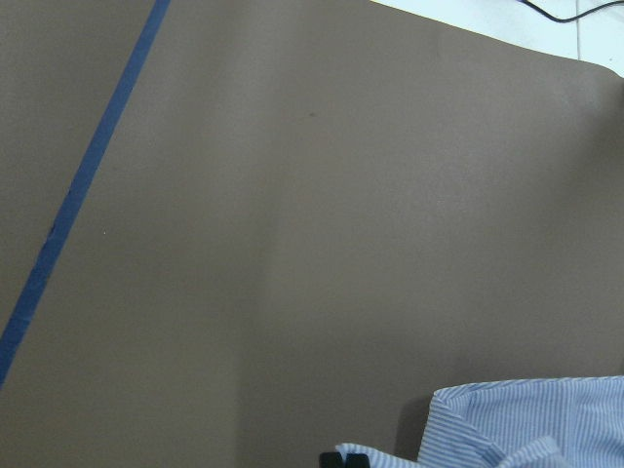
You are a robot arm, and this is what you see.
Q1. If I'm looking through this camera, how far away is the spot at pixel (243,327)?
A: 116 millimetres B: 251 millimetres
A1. B

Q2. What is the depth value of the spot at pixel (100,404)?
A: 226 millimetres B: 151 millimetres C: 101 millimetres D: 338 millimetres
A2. A

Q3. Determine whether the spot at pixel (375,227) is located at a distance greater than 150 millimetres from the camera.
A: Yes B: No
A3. A

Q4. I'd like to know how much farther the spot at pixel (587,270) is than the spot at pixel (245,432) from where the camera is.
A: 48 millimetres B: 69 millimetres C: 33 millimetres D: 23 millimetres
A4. B

